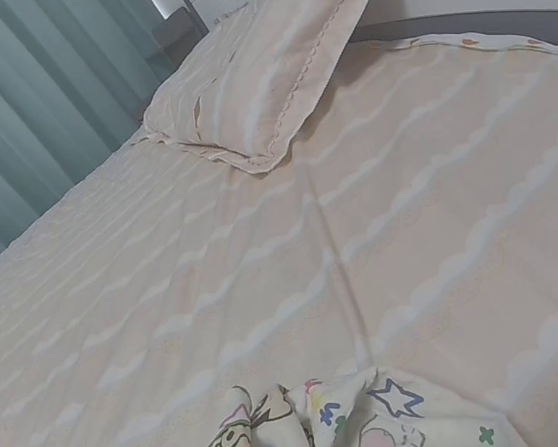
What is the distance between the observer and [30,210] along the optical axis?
4.297 ft

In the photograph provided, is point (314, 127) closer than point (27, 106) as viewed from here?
Yes

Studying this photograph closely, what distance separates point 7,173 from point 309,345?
1.490m

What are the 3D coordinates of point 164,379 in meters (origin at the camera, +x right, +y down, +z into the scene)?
(-0.086, 0.120, 0.264)

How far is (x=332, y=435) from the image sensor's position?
0.151 meters

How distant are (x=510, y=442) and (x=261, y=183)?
356 mm

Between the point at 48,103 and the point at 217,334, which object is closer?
the point at 217,334

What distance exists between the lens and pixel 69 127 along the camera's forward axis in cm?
134.6

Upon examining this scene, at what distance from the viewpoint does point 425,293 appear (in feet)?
0.773

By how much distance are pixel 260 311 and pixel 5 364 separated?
0.408m

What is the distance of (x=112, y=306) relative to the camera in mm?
388

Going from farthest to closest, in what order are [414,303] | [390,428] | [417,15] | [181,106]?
[181,106], [417,15], [414,303], [390,428]

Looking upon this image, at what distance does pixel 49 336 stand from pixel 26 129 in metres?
1.198

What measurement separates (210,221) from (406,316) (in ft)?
0.868

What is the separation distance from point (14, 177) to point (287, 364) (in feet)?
4.858

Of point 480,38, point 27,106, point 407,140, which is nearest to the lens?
point 407,140

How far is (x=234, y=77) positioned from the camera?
52.9 centimetres

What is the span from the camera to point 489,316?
0.203m

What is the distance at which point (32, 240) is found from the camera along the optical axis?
905 mm

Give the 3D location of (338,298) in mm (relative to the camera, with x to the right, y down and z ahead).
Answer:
(42, 50, 259)

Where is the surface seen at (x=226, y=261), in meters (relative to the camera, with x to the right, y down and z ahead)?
(-0.048, 0.036, 0.351)

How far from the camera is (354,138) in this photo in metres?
0.433

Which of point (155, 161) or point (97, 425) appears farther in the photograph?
point (155, 161)
